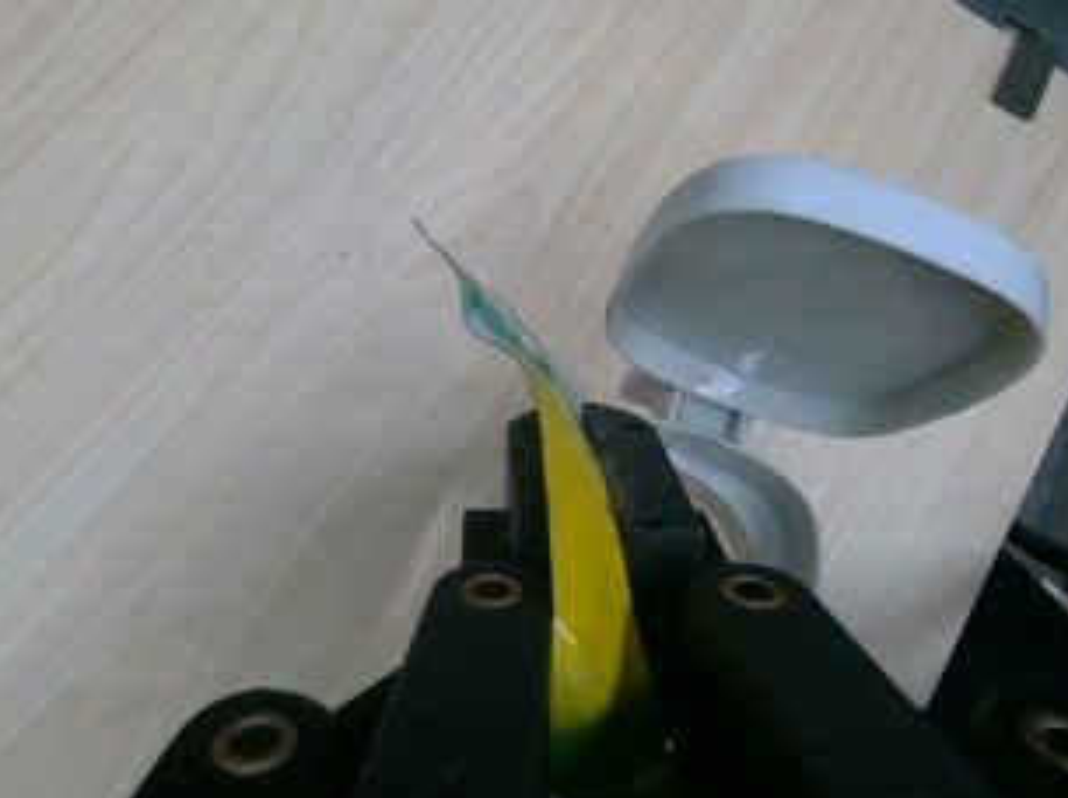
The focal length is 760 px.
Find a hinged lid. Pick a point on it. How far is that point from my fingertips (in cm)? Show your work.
Where the fingertips would meet: pixel (577, 463), depth ≈ 11.2 cm
Hinged lid: pixel (821, 323), depth ≈ 15.5 cm
Ahead = object depth - fingertip depth = 15.5 - 11.2 = 4.3 cm
Right of the fingertips ≈ 5.4 cm
Down from the fingertips ≈ -2.6 cm
Distance = √(ahead² + right² + down²) = √(4.3² + 5.4² + (-2.6)²) = 7.4 cm
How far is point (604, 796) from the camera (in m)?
0.074
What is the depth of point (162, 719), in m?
0.250
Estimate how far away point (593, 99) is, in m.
0.327
